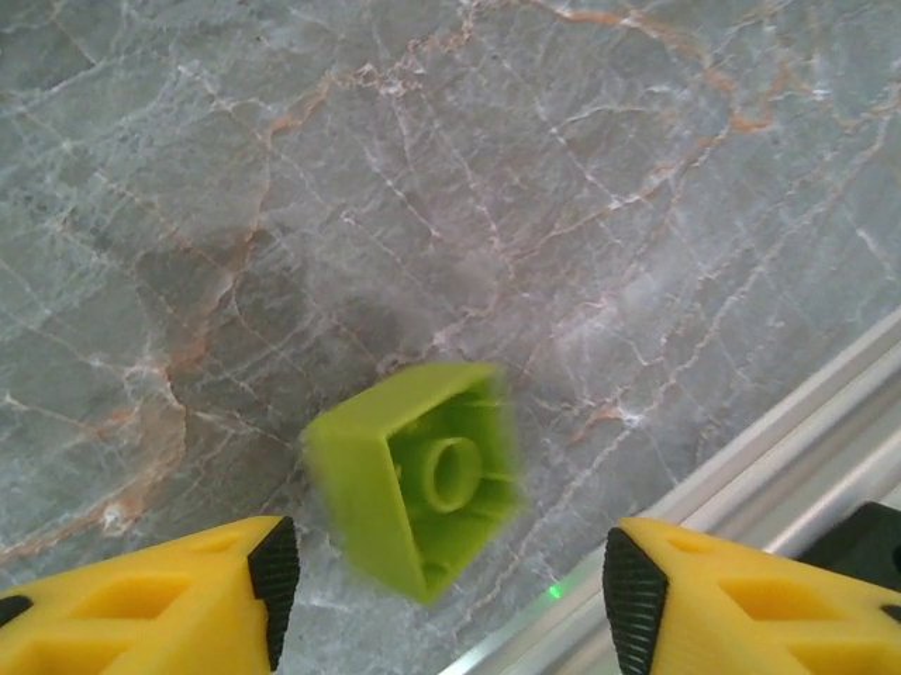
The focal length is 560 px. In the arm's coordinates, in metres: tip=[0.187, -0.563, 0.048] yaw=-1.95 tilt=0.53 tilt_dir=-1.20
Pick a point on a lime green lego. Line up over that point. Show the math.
Lime green lego: pixel (411, 463)
Where the gripper would land: (429, 519)
Offset right in the image ~ -0.002 m
Offset up in the image ~ 0.011 m
Image right, in the arm's axes = (cos(yaw), sin(yaw)) = (cos(-1.95), sin(-1.95)) = (-0.370, -0.929)
Image up, in the arm's axes = (-sin(yaw), cos(yaw)) = (0.929, -0.370)
Move = offset right * image right + offset up * image up = -0.002 * (-0.370, -0.929) + 0.011 * (0.929, -0.370) = (0.011, -0.002) m
New position = tip + move = (0.187, -0.563) + (0.011, -0.002) = (0.198, -0.565) m
Distance to move = sqrt(0.011**2 + (-0.002)**2) = 0.011 m
Lined up before the move (within 0.02 m)? 0.011 < 0.02, so yes
